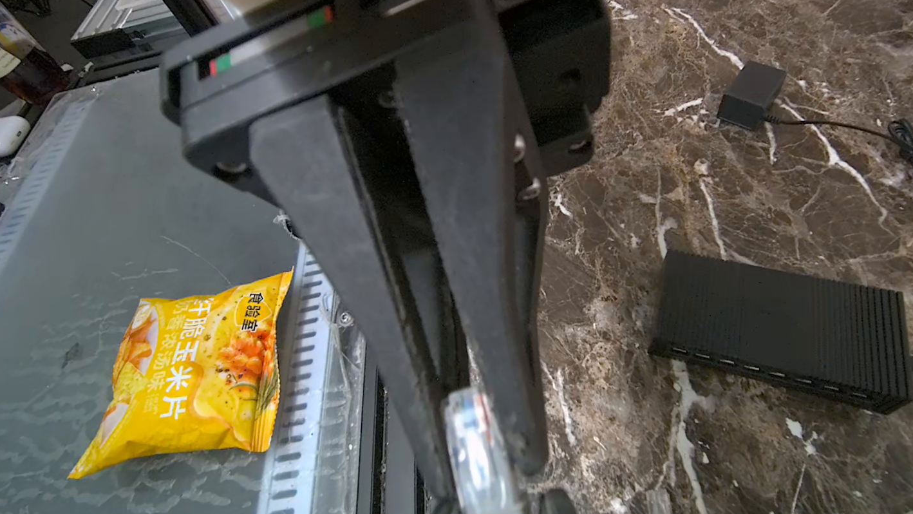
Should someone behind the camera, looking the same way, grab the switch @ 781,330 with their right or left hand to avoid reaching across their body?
Right.

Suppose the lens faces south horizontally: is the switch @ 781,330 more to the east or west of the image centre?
West.

